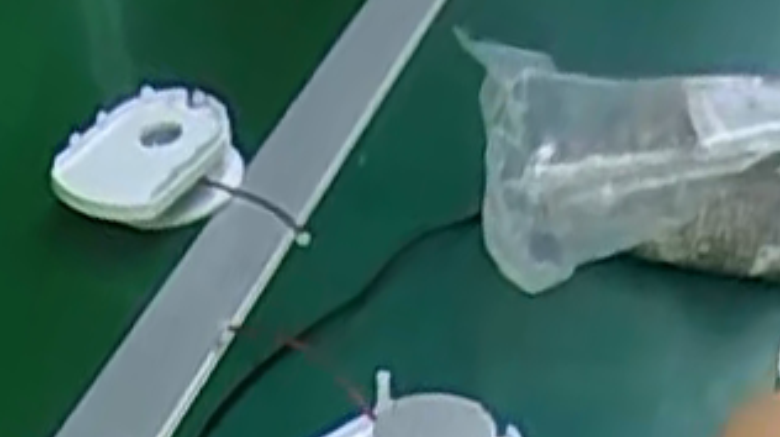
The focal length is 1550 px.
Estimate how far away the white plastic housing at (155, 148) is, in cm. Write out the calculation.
Endpoints: (51, 164), (237, 164)
Physical span: about 8.1 cm
Span in the image = 237 - 51 = 186 px
Depth = focal length * physical span / span in the image = 1550 * 8.1 / 186 = 67.5 cm
